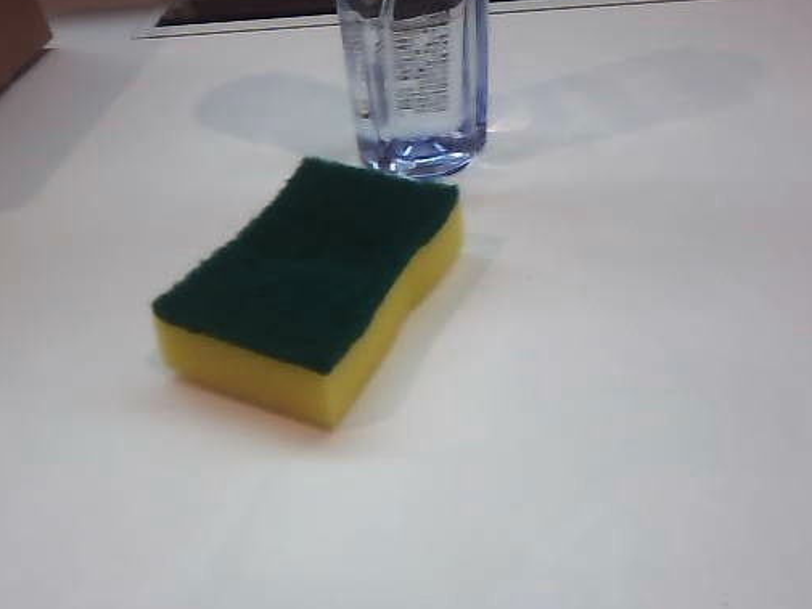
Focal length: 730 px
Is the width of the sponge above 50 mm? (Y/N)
Y.
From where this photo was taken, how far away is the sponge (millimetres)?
246 mm.
